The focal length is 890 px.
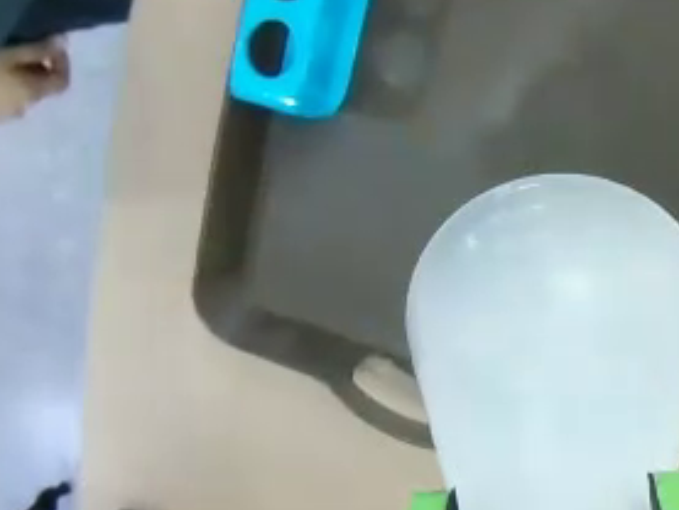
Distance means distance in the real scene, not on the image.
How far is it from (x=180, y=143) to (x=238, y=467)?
207 mm

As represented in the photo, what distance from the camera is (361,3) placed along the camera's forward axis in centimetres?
44.5

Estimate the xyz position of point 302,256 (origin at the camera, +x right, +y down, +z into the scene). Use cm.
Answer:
(-2.1, 0.1, 50.5)

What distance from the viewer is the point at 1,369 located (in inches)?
73.95

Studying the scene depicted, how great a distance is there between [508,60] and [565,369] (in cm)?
29.6

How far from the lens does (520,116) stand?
1.445 ft

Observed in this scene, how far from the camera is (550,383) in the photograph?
0.546ft

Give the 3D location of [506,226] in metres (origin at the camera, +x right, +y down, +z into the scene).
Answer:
(0.039, -0.007, 0.205)

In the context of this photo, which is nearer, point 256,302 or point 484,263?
point 484,263

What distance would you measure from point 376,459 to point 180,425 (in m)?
0.136

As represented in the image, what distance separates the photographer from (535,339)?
0.583 feet

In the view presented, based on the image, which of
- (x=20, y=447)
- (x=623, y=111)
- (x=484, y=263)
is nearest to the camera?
(x=484, y=263)

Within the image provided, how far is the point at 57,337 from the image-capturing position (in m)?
1.788

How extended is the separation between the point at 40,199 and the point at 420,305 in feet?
5.361

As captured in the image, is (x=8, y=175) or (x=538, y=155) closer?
(x=538, y=155)

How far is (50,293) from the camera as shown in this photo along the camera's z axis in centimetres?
176.6

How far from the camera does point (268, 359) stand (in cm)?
50.0

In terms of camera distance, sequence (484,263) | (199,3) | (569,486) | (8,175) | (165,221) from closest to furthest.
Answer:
(569,486) → (484,263) → (199,3) → (165,221) → (8,175)

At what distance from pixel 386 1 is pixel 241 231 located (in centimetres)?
15.3

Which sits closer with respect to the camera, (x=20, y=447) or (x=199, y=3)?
(x=199, y=3)

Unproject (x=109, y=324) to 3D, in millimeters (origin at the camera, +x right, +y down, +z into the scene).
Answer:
(-153, 45, 575)

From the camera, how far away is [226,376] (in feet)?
1.799

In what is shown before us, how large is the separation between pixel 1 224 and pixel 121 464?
1322 mm
